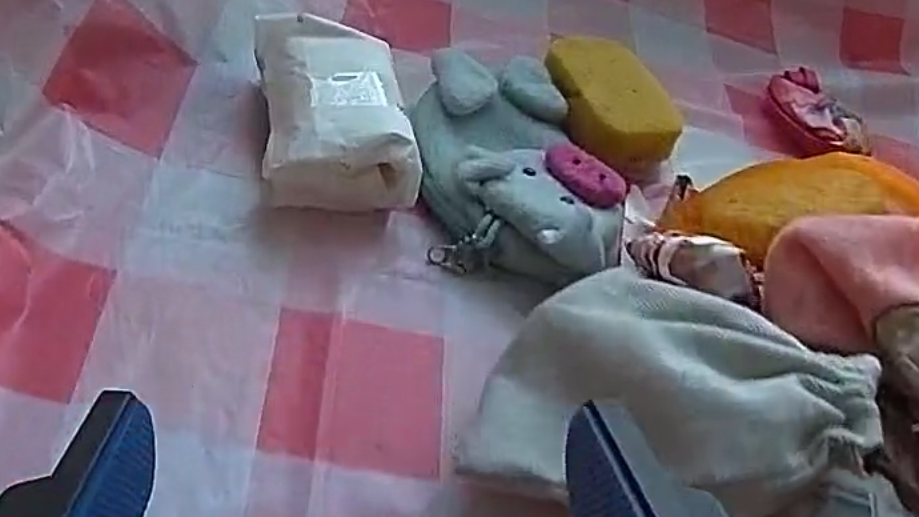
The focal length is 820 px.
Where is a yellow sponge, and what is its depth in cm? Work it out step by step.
Position in the image: (625, 120)
Opposite edges: (551, 44), (665, 159)
Apparent span = √((665 − 551)² + (159 − 44)²) = 162 px
Actual span ≈ 7.4 cm
Distance from the camera = focal length × actual span ÷ apparent span = 820 × 7.4 ÷ 162 = 37.5 cm
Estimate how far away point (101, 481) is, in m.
0.10
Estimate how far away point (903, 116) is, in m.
0.46
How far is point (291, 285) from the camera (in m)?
0.28
